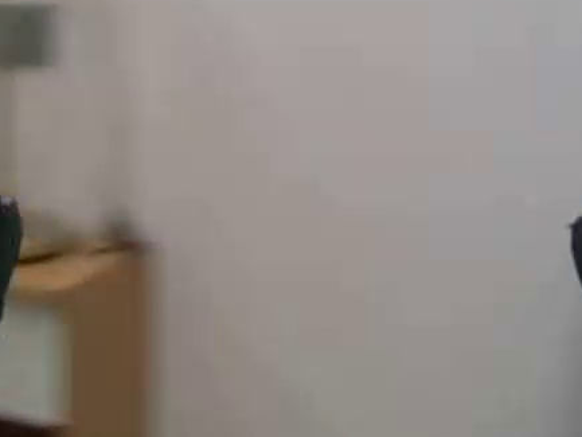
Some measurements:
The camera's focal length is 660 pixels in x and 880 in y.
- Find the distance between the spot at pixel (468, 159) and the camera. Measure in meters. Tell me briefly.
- The camera is 1.133 m from the spot at pixel (468, 159).
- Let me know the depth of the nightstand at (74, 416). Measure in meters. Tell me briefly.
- Roughly 0.968 m from the viewpoint.
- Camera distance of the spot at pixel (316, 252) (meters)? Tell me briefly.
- The spot at pixel (316, 252) sits about 1.198 m away.
